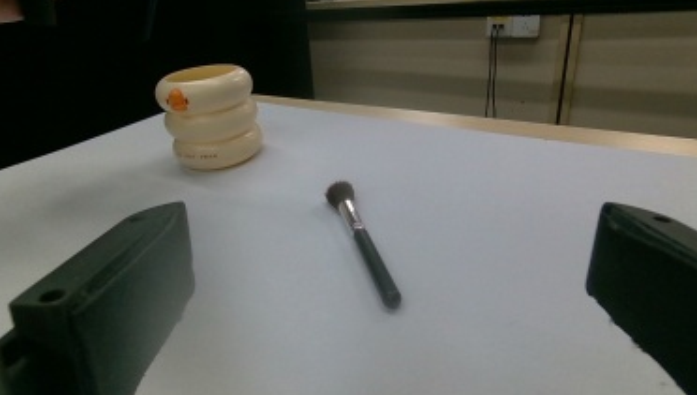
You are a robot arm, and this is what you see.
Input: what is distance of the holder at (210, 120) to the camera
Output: 421 millimetres.
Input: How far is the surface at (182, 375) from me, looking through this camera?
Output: 221 millimetres.
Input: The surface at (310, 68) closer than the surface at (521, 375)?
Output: Nope.
